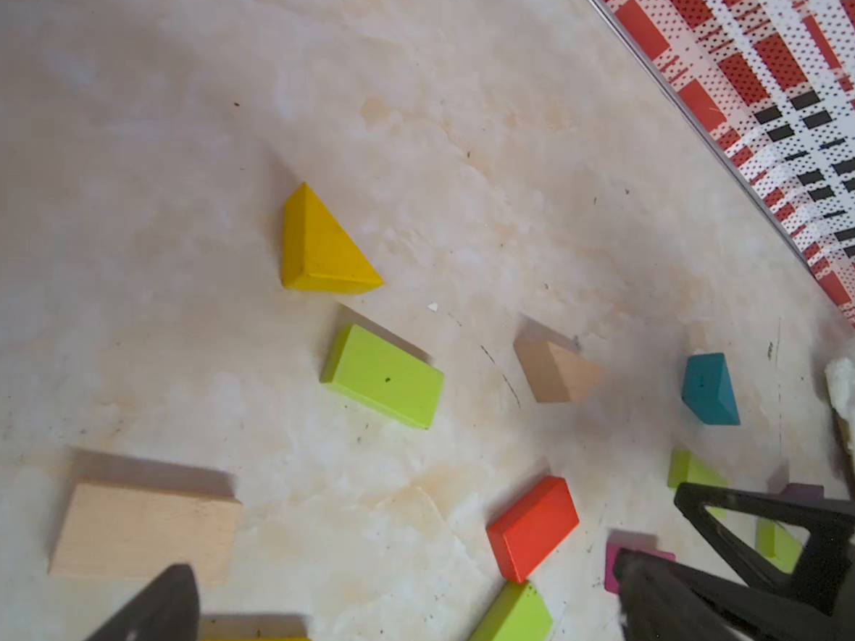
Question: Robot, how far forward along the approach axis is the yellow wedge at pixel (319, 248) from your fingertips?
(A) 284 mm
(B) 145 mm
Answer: B

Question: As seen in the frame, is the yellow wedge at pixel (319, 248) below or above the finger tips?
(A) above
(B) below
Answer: A

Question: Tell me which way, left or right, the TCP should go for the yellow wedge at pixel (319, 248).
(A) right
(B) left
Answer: B

